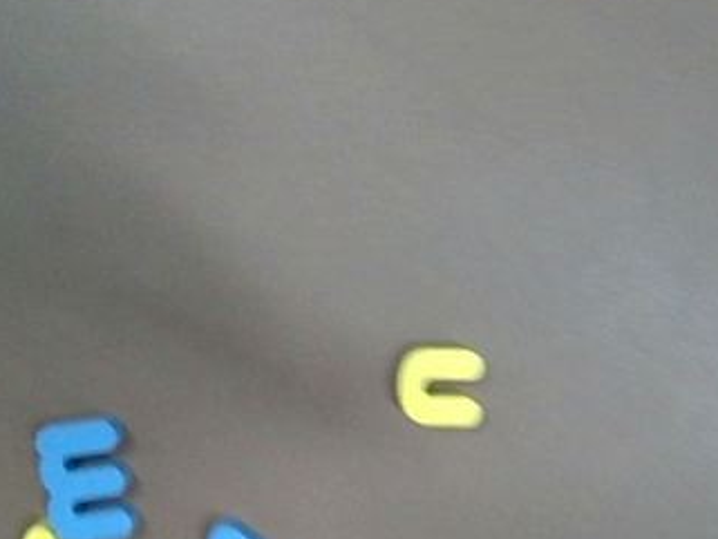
<question>i need the depth for the spot at pixel 499,305
(Unit: cm)</question>
<answer>approx. 27 cm</answer>
<question>Please tell me the depth of the spot at pixel 374,86 as seen from the camera. (Unit: cm)</question>
<answer>approx. 26 cm</answer>
<question>Is the spot at pixel 663,133 more than 59 cm from where the picture was taken? Yes or no?</question>
<answer>no</answer>
<question>Estimate the camera's range to the spot at pixel 643,258. (Unit: cm)</question>
<answer>approx. 27 cm</answer>
<question>does the spot at pixel 202,522 exceed 15 cm in distance from the camera
Yes or no?</question>
<answer>yes</answer>
